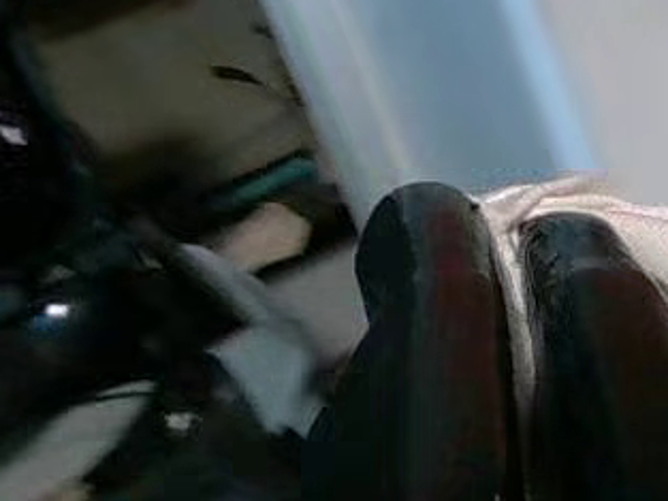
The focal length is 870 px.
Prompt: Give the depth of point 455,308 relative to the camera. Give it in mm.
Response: 71mm

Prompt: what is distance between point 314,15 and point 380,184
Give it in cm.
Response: 8.4cm

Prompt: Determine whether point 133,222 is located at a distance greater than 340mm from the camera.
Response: yes

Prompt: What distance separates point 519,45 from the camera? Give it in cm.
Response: 26.8cm

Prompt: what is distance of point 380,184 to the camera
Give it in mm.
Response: 406mm

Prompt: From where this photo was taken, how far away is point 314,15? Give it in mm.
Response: 389mm

